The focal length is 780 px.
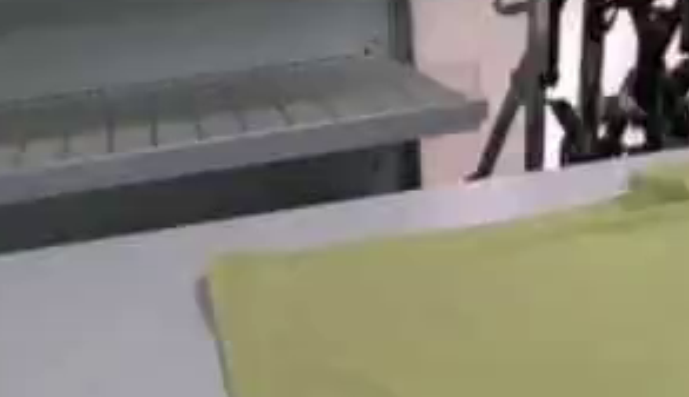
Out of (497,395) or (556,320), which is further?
(556,320)

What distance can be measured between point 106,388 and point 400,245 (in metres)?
0.19

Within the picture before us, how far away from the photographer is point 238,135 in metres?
0.96

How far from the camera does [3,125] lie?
1098 millimetres

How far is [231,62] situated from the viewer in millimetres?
1284

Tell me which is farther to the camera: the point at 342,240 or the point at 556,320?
the point at 342,240

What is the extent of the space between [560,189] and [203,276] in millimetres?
247

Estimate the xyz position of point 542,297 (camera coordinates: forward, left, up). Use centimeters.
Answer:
(38.7, -9.6, -4.9)

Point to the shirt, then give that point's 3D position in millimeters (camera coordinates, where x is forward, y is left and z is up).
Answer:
(647, 334), at (350, -132, -61)

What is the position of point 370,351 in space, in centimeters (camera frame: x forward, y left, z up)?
(35.2, -1.1, -7.0)

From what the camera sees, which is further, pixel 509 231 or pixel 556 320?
pixel 509 231

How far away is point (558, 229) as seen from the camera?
18.22 inches

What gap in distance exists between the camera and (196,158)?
37.28 inches

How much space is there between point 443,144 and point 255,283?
1.06m

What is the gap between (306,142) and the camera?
38.48 inches

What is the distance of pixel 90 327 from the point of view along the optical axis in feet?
1.27

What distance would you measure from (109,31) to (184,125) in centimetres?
29.3

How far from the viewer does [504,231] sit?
18.28 inches
